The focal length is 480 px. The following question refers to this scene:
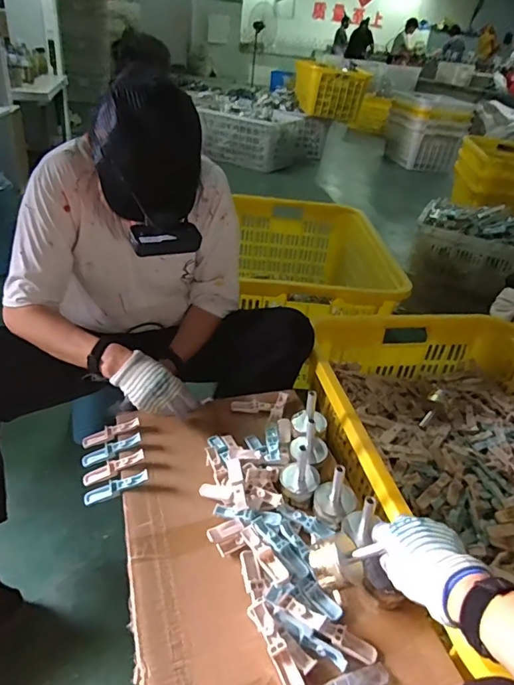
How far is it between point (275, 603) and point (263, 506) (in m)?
0.14

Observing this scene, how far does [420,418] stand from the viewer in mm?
1105

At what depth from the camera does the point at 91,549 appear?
100.1cm

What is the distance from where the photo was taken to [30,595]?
0.89 meters

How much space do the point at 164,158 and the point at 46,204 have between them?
26.9 centimetres

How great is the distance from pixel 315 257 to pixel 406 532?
5.280ft

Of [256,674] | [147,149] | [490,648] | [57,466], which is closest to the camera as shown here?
[490,648]

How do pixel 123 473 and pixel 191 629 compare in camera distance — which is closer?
pixel 191 629

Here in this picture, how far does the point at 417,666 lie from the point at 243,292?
3.058ft

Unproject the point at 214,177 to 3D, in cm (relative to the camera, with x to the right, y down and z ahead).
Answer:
(-7.9, -31.1, 90.0)

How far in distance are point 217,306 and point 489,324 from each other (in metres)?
0.68

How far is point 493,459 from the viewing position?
100.4 centimetres

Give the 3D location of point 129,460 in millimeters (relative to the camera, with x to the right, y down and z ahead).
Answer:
(-204, 189, 761)

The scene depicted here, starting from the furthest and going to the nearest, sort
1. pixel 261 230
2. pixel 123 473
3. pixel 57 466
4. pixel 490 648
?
pixel 261 230 → pixel 57 466 → pixel 123 473 → pixel 490 648

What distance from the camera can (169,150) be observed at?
687mm

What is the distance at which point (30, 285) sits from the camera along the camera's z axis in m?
0.85

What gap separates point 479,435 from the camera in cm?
107.1

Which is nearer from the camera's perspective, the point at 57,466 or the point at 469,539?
the point at 469,539

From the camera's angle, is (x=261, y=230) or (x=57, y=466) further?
(x=261, y=230)

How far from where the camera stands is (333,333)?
115.4cm

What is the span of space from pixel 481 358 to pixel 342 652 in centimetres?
86.4

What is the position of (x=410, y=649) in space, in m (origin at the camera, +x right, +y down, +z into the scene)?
(0.184, 0.370, 0.575)

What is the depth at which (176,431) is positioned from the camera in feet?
2.72
